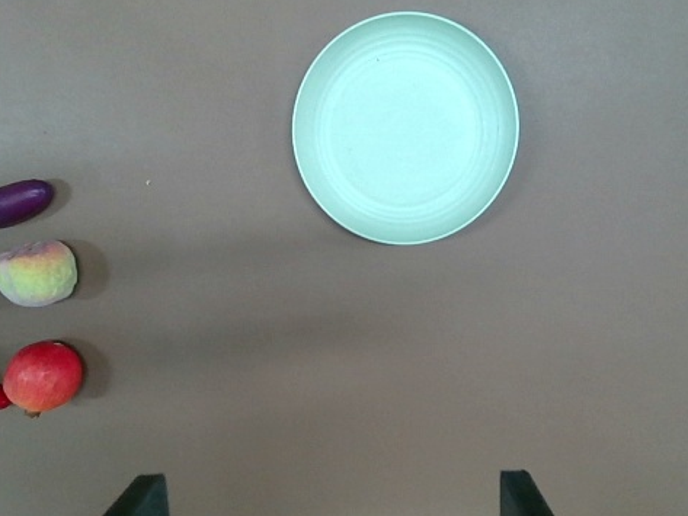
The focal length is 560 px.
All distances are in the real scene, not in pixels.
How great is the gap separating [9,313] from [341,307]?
39.7cm

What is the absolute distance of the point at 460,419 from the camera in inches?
25.09

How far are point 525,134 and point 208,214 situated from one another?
34.5cm

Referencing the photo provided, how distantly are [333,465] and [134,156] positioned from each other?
1.382 feet

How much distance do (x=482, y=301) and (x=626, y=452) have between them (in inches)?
9.77

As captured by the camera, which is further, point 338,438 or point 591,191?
point 338,438

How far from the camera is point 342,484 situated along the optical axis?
0.673m

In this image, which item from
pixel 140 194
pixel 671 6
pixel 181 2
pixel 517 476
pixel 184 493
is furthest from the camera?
pixel 184 493

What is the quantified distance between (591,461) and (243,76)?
57.6cm

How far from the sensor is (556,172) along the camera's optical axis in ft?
1.865

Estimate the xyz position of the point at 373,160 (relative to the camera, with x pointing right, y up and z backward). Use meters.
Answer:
(0.031, 0.100, -0.583)

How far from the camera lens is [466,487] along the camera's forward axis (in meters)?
0.655

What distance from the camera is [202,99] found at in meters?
0.599

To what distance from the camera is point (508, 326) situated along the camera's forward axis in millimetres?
608

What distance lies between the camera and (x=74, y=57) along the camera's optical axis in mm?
607

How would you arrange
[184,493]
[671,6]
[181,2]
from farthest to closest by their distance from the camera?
1. [184,493]
2. [181,2]
3. [671,6]

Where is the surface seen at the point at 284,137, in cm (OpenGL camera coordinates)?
(-6.1, 12.6, -59.6)

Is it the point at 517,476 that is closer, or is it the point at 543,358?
the point at 517,476

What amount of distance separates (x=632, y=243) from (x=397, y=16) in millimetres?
331

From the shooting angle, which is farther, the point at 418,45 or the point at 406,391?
the point at 406,391

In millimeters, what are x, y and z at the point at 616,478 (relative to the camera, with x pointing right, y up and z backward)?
(317, -258, -629)

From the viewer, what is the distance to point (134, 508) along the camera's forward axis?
130 mm

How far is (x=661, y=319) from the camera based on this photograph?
23.05 inches
